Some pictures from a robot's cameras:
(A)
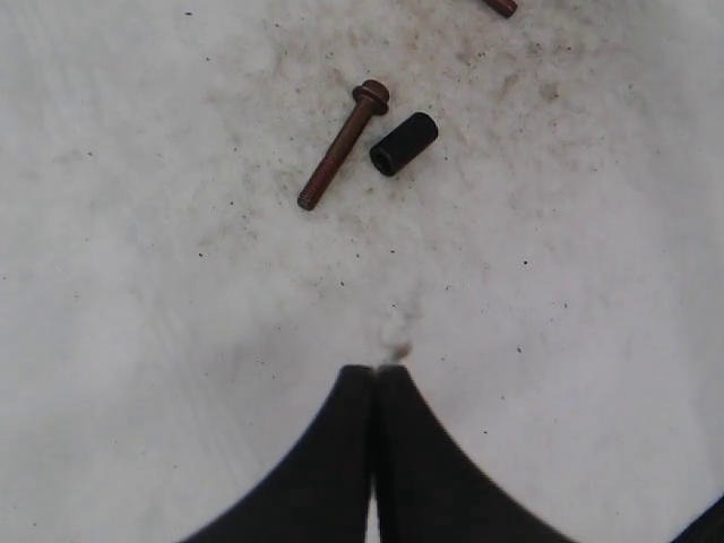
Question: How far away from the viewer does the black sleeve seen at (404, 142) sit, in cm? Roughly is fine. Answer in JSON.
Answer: {"answer_cm": 28}

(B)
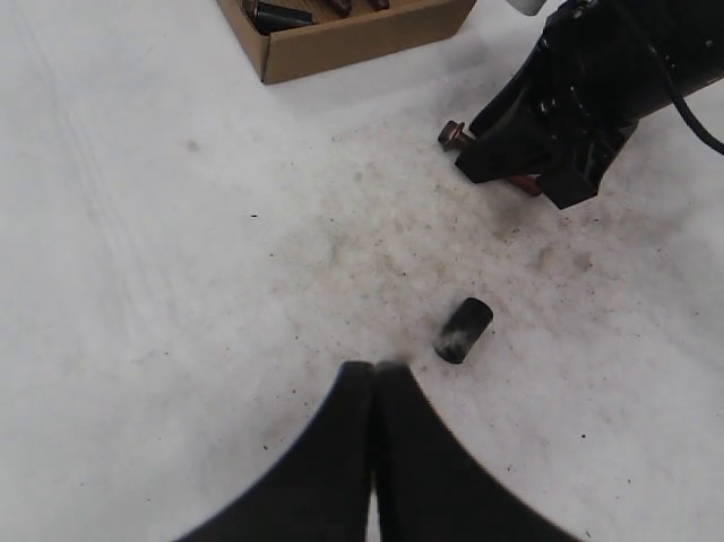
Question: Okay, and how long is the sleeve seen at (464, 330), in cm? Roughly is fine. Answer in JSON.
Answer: {"answer_cm": 4}

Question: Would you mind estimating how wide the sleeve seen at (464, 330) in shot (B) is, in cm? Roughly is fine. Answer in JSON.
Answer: {"answer_cm": 2}

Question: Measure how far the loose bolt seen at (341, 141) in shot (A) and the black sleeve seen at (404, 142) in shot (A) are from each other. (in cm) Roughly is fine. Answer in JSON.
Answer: {"answer_cm": 3}

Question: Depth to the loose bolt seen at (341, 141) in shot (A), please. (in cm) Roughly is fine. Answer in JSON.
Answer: {"answer_cm": 27}

